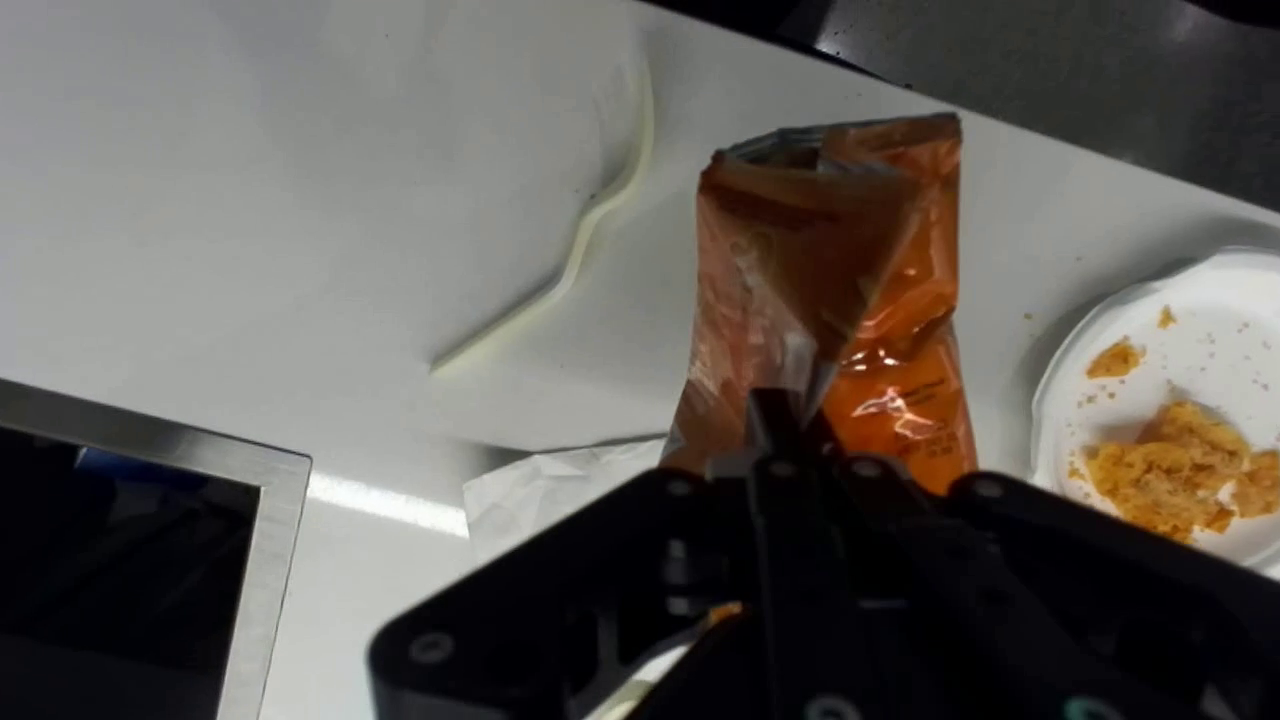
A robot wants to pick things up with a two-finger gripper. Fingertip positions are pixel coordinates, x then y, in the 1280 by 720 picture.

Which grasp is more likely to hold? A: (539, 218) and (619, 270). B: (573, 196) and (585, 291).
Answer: A

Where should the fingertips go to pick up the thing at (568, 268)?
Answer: [[538, 226], [609, 282]]

